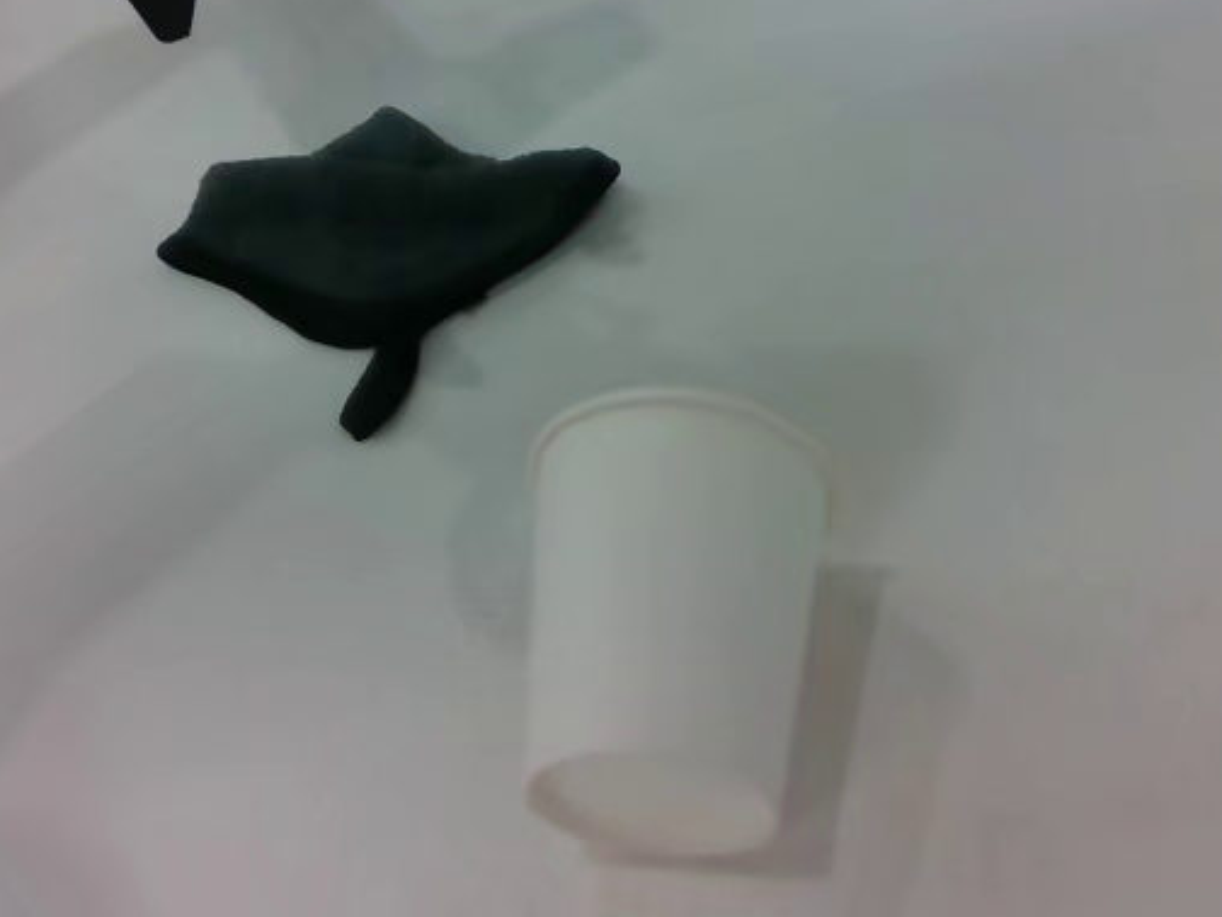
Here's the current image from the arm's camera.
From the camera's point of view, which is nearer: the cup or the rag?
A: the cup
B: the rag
A: the cup
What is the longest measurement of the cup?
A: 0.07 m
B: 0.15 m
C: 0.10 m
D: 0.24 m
C: 0.10 m
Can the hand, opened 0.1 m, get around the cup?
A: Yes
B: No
A: Yes
